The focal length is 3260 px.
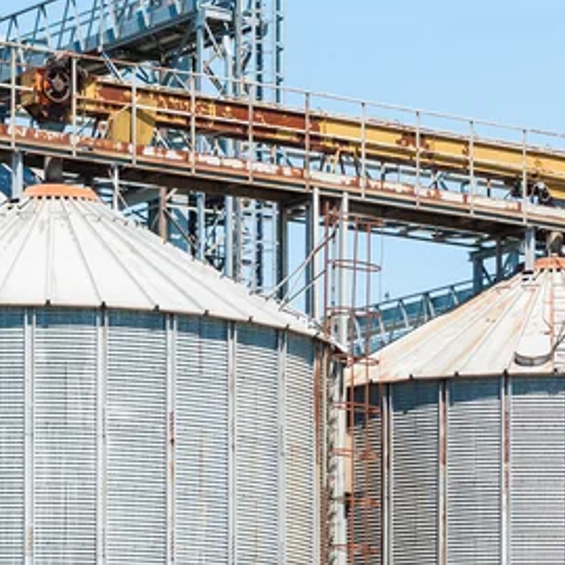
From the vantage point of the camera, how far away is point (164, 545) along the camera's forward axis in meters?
53.0

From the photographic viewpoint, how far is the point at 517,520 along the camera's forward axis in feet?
197

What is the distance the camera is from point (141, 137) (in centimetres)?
6471

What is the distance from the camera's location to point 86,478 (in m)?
52.8

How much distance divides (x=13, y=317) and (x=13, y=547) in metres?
3.83

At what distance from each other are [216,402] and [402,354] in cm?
895

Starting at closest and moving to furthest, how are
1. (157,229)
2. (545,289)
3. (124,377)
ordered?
1. (124,377)
2. (545,289)
3. (157,229)

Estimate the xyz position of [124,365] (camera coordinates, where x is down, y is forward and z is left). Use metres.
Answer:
(1.35, 53.39, 2.59)

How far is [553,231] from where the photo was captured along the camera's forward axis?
67.0 metres

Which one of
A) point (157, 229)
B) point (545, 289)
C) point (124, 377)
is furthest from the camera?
point (157, 229)

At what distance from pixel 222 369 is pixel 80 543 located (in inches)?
158

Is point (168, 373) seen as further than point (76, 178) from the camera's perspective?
No

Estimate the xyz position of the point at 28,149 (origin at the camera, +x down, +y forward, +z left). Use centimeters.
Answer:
(-248, 6106, 476)

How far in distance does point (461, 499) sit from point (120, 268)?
896 centimetres

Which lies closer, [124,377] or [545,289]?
[124,377]

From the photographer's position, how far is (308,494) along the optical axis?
5606cm

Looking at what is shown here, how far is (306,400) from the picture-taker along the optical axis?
56214mm

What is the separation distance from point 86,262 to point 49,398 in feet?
10.8

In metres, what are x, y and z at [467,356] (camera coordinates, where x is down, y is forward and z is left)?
(1.40, 61.24, -3.48)

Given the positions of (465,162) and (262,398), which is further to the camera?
(465,162)

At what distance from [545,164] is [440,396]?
992 cm

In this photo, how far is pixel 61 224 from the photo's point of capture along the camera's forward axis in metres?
56.9

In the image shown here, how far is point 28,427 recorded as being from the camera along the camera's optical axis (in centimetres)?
5276
